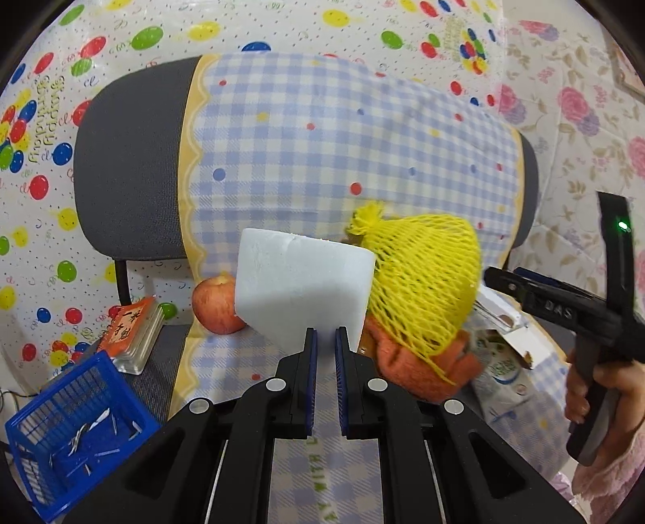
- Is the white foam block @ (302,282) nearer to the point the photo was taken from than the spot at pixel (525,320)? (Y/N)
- Y.
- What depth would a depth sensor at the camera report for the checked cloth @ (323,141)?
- 25.3 centimeters.
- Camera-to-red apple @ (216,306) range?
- 25.8 centimeters.
